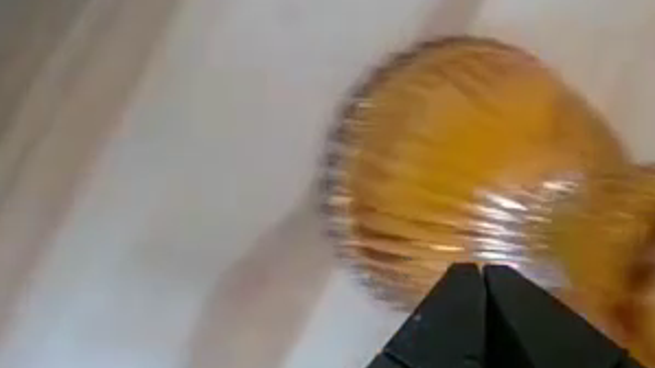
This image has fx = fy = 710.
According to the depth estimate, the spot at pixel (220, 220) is 0.16 meters from the camera.
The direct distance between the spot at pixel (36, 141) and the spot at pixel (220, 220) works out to 0.04 meters.
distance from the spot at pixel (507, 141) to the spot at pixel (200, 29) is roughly 0.07 meters
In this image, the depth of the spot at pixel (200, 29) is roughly 0.15 meters.
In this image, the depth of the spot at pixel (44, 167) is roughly 0.15 meters.
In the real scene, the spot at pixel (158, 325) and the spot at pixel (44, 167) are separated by 0.04 meters, point to point.
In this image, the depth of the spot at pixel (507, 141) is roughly 0.15 meters.
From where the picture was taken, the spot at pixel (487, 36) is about 0.17 meters away.
